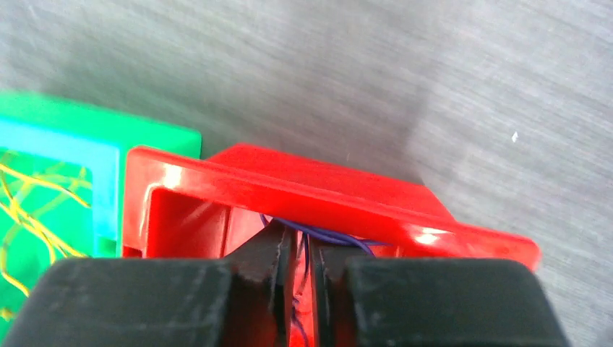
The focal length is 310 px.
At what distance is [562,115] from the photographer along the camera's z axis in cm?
14.5

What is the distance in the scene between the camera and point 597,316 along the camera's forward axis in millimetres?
169

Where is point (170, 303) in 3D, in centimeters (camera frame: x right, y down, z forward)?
(-1.4, 1.3, 3.2)

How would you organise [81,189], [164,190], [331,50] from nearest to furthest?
1. [164,190]
2. [331,50]
3. [81,189]

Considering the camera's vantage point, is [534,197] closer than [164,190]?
No

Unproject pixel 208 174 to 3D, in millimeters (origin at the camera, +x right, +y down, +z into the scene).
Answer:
(-29, 0, 90)

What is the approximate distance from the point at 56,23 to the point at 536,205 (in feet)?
0.869

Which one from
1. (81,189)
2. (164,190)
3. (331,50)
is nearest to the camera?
(164,190)

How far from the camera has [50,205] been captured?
18.2cm

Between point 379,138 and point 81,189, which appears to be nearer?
point 379,138

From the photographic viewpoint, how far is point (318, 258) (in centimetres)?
8.3

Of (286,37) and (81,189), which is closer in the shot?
(286,37)

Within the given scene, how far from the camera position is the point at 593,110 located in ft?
0.468

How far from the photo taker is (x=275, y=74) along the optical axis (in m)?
0.155

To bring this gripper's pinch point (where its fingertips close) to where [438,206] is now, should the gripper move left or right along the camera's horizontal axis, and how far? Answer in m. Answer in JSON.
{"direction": "right", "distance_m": 0.059}

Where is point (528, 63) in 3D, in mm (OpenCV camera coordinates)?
(100, -50, 141)

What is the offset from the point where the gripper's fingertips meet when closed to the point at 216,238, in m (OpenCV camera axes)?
(-0.045, 0.016, 0.013)

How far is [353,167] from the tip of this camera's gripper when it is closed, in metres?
0.036

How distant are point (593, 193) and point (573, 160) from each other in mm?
20

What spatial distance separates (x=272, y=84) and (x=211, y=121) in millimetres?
39

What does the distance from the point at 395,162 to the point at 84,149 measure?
0.449 ft

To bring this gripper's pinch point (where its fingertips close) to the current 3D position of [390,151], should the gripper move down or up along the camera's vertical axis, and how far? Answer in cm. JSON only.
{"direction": "up", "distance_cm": 2.9}

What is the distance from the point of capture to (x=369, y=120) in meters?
0.156

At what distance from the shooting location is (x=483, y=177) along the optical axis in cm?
15.6

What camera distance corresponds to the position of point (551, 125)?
0.146 meters

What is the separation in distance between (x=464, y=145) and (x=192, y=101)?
0.460ft

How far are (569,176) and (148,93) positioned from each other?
0.218 meters
